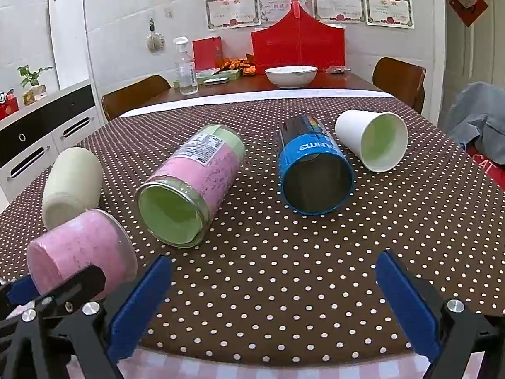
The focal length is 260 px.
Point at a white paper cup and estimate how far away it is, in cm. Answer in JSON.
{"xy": [376, 136], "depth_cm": 30.1}
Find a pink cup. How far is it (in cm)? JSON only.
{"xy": [90, 239], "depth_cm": 13.9}
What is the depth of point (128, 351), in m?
0.064
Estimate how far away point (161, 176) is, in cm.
19.8
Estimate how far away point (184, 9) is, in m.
1.069
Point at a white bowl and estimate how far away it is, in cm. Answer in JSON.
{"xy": [284, 76], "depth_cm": 71.6}
